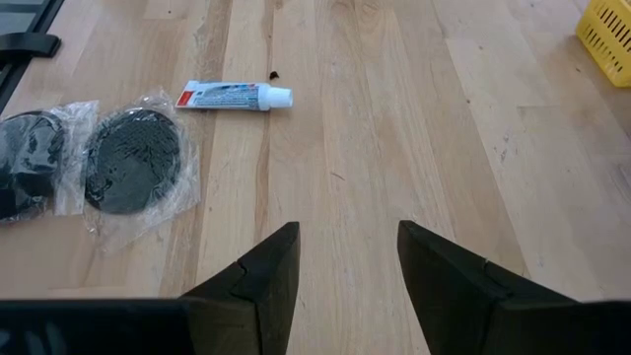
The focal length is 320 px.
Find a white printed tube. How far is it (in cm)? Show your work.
Pixel: (254, 97)
Endpoints: (182, 94), (292, 97)
Apparent span = sqrt((292 - 182)^2 + (97 - 94)^2) = 110 px
Real span ≈ 10.2 cm
Distance = focal length * real span / apparent span = 320 * 10.2 / 110 = 29.7 cm
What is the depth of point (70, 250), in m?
0.220
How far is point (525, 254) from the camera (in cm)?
23.3
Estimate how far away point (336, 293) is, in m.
0.214
